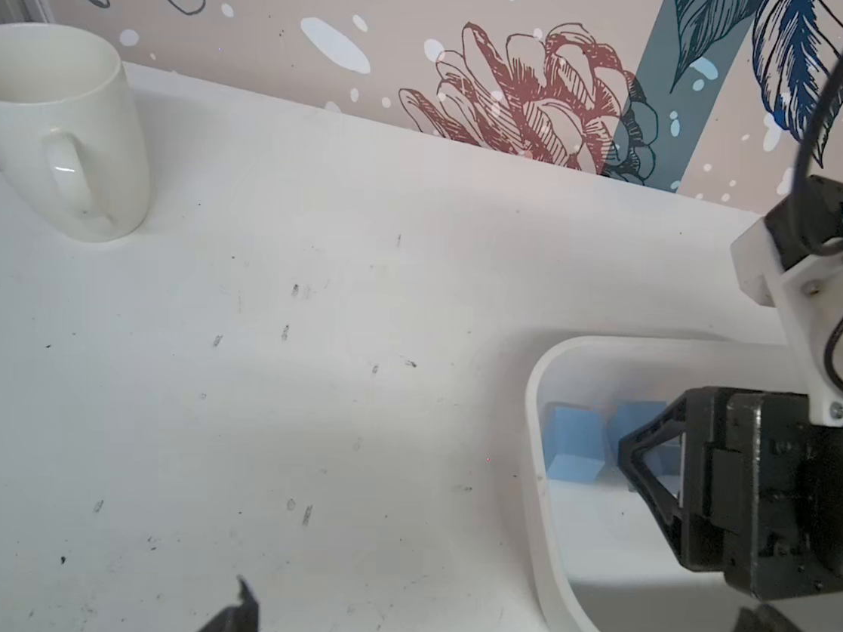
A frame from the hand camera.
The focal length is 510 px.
Suppose a hand presses on the camera-view left side of the blue cube seen at (574,452) and shoves it sideways; will the blue cube seen at (574,452) go toward the gripper or away from the gripper?
Answer: Away from the gripper.
If you stuck a marker halfway between the mug and the blue cube seen at (574,452), which side of the marker would the blue cube seen at (574,452) be on, left or right?
Answer: Right.
To slip past the mug without contact, should the gripper travel along the left or right part of the frame?
Answer: Right.
After turning the picture upside down, would the blue cube seen at (574,452) end up nearer the bottom edge than the mug?
Answer: No.
Which side of the photo, top or bottom, should a crop start from so that the blue cube seen at (574,452) disappears before the mug?
Answer: Bottom.
